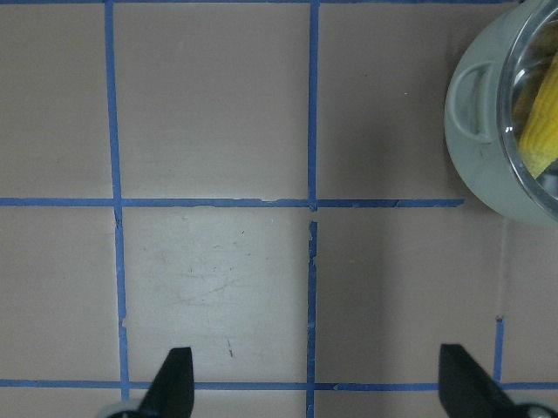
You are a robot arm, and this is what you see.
- From the spot at [160, 92], how far is the spot at [73, 40] in centimetres? Round it.
= 12
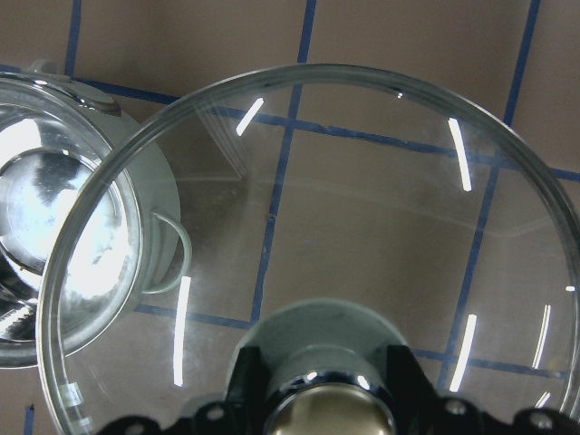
- From the spot at [26, 256], how far is the spot at [316, 277] in centimetres? Round it.
= 31
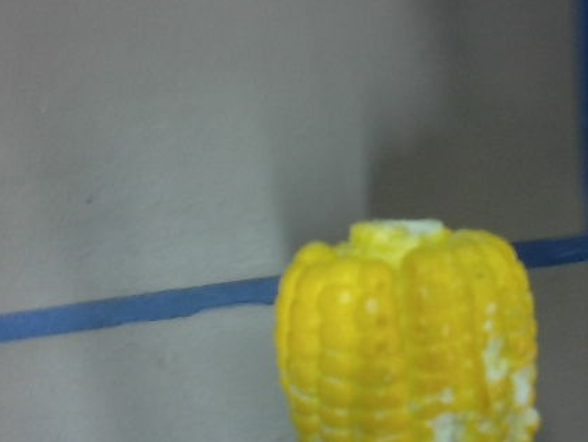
- From the spot at [170, 419], how far is the spot at [125, 67] in centimetres? Round it.
= 12
